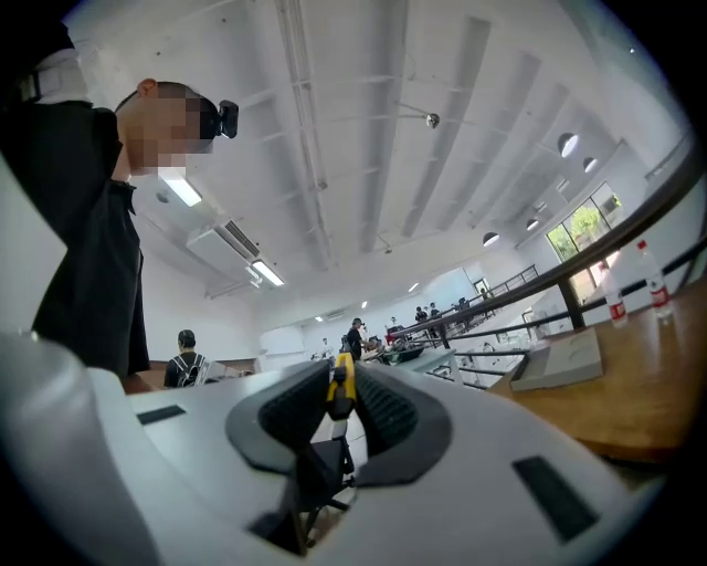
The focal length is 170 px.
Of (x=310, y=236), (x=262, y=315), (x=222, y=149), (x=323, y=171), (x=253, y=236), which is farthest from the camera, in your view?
(x=262, y=315)

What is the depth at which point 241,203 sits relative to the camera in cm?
234.3

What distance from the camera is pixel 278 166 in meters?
2.08

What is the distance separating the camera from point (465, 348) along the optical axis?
4374 mm

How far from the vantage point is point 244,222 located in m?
2.68

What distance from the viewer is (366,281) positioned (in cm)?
497.0

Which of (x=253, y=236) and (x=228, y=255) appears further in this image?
(x=253, y=236)

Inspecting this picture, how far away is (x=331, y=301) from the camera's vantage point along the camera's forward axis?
4.86 meters

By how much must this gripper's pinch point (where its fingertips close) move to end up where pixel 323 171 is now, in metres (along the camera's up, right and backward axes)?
(1.766, -0.347, -2.196)

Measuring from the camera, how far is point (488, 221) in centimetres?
516.9

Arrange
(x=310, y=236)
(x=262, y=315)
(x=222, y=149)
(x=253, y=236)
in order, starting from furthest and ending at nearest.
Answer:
(x=262, y=315) > (x=310, y=236) > (x=253, y=236) > (x=222, y=149)

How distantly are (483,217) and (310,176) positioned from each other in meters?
6.02

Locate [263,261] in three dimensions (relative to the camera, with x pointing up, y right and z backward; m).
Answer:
(0.378, -1.480, -2.813)

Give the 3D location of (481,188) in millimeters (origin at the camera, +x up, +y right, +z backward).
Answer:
(2740, 3931, -3706)

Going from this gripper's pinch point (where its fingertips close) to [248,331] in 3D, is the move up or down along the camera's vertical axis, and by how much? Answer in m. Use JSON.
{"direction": "down", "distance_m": 1.329}

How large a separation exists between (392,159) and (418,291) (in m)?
4.31

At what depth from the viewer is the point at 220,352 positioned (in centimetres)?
307.7

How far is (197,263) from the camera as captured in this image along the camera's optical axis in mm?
2720

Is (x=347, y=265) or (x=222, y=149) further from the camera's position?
(x=347, y=265)

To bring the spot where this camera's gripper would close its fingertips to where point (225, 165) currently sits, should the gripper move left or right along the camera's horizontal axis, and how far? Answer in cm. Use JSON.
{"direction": "left", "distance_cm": 163.5}

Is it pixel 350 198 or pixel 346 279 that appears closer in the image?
pixel 350 198

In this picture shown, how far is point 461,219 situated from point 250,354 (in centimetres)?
781.7

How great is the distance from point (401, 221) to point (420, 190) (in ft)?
3.41

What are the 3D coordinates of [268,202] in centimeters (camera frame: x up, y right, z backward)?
(136.6, -131.9, -256.4)

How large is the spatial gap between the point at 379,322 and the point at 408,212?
3553 mm

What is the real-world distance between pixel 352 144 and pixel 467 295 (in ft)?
19.21

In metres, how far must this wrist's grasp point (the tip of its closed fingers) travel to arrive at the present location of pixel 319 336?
5.66
